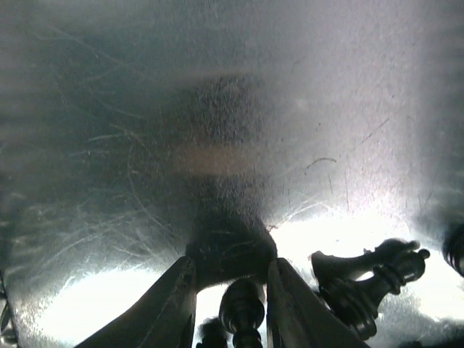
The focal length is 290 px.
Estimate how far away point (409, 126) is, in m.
0.091
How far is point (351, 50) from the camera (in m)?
0.086
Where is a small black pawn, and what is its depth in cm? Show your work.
Pixel: (241, 308)
Edge pixels: (219, 313), (264, 313)
Apparent size = 264 - 219 = 45 px
True size ≈ 1.5 cm
Distance from the camera = focal length · true size / apparent size = 290 · 1.5 / 45 = 9.7 cm
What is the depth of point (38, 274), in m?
0.095
